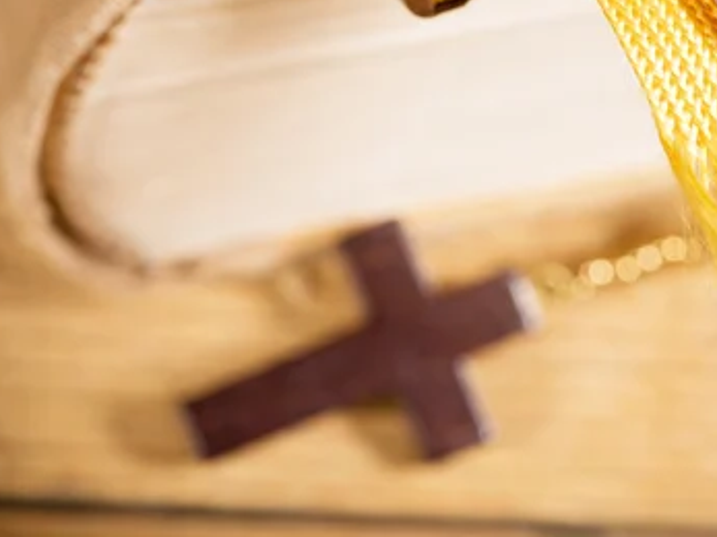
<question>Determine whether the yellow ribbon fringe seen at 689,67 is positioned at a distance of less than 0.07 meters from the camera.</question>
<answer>no</answer>
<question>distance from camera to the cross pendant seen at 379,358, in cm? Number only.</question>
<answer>19.5</answer>
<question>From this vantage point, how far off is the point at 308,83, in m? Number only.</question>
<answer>0.175</answer>
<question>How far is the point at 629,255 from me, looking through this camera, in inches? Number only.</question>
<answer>7.7</answer>
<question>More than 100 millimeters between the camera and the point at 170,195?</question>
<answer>yes</answer>
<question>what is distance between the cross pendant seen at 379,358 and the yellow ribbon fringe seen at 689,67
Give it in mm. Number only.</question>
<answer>78</answer>
